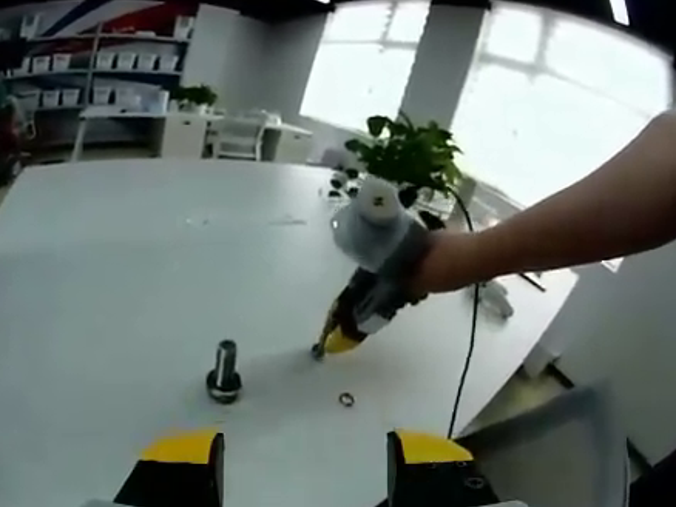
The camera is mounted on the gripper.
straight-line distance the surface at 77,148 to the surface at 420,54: 3.35m
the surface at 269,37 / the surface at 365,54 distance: 2.34m
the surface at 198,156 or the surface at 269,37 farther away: the surface at 269,37
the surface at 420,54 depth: 2.68m
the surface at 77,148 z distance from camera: 2.23m
